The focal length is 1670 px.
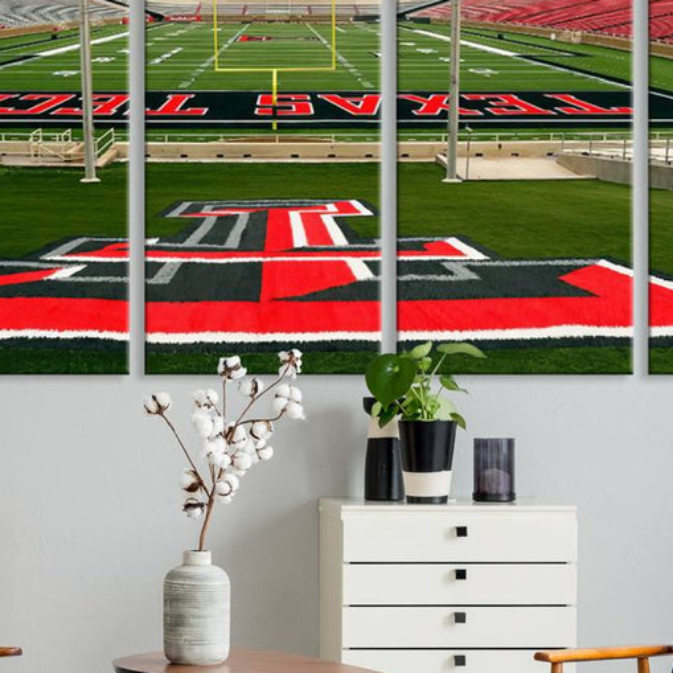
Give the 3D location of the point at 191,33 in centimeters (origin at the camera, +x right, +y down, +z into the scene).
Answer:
(-46, -96, 533)

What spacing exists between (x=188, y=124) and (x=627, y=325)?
4.99 ft

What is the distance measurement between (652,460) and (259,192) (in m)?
1.50

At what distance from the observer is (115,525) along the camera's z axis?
5165 mm

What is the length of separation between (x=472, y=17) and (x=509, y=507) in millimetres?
1598

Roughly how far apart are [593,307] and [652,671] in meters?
1.16

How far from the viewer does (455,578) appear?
477 centimetres

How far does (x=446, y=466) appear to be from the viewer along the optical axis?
16.2ft

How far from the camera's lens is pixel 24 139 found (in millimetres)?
5277

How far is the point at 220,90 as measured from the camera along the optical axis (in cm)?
534

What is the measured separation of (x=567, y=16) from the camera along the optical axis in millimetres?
5390

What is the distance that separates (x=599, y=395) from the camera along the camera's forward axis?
17.4 feet

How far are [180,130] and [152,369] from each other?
76 cm

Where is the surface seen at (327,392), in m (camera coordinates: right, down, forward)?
(-0.03, 0.17, 5.23)

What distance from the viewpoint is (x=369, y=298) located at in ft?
17.3

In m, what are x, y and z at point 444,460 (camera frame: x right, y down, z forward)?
(0.32, 0.37, 4.94)

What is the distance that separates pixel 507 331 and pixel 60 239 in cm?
143

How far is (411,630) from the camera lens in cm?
475
